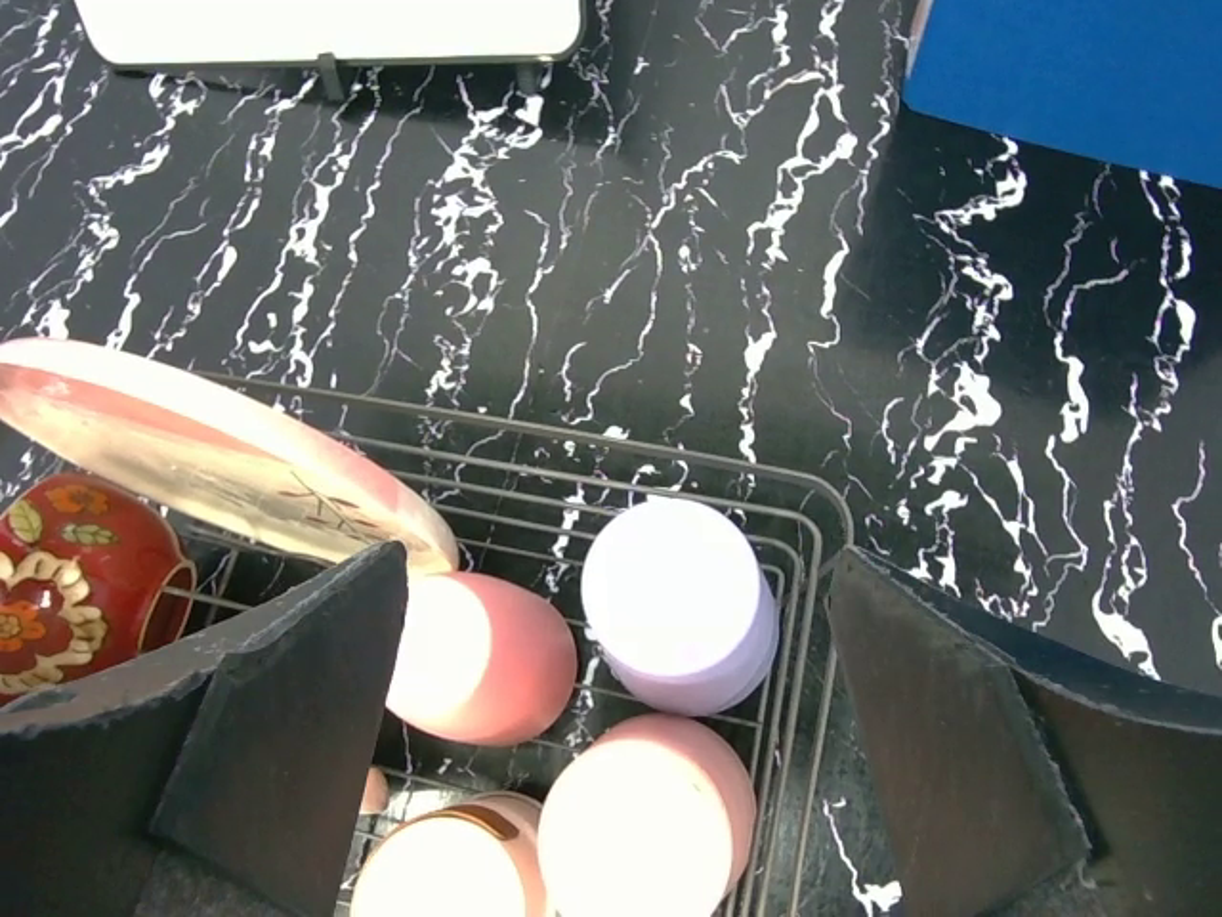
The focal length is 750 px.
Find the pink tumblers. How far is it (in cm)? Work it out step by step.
Location: (478, 660)
Endpoints: (469, 743), (504, 580)
Size in pixels = √((504 − 469)² + (743 − 580)²) = 167 px
True size ≈ 6.6 cm
Distance from the camera = focal length × true size ÷ size in pixels = 750 × 6.6 ÷ 167 = 29.6 cm
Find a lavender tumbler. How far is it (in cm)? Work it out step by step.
Location: (678, 602)
Endpoints: (605, 658), (755, 557)
Size in pixels = √((755 − 605)² + (658 − 557)²) = 181 px
True size ≈ 6.0 cm
Distance from the camera = focal length × true size ÷ size in pixels = 750 × 6.0 ÷ 181 = 24.9 cm
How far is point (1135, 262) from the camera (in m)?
0.437
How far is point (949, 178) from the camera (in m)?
0.471
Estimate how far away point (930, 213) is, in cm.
46.4
